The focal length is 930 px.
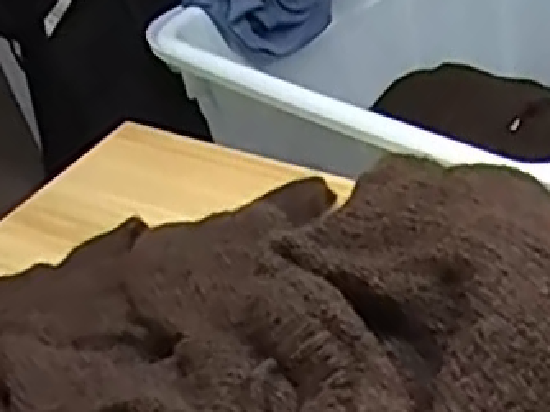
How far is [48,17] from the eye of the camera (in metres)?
1.33

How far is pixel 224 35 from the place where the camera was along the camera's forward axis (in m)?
1.45

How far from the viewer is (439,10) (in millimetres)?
1706

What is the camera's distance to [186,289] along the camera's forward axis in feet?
2.11

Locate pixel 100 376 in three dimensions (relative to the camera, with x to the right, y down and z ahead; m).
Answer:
(-0.103, 0.102, 0.573)

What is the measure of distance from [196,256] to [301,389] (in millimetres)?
201

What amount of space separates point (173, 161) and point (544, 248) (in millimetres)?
734

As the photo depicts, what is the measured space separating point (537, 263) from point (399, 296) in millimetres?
82

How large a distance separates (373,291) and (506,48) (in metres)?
1.33

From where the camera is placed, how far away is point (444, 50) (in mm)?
1729

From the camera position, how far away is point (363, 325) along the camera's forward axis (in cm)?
50.7

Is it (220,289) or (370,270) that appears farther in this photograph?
(220,289)

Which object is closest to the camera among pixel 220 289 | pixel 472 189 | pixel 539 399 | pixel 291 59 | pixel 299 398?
pixel 539 399

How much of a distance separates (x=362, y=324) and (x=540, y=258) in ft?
0.34

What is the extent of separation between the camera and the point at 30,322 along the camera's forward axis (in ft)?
2.25

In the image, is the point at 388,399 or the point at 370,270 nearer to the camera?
the point at 388,399

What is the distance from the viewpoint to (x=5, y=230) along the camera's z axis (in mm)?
1108

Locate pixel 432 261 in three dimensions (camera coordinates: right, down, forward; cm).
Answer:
(8.8, 3.1, 51.6)

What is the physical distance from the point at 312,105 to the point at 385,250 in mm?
840

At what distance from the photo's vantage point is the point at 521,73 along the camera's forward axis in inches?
69.69

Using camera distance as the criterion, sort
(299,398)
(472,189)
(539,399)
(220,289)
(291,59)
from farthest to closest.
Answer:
(291,59) > (220,289) > (472,189) > (299,398) > (539,399)

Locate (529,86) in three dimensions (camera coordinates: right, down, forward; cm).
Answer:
(48.5, -23.0, 174.0)

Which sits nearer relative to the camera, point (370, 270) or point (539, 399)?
point (539, 399)
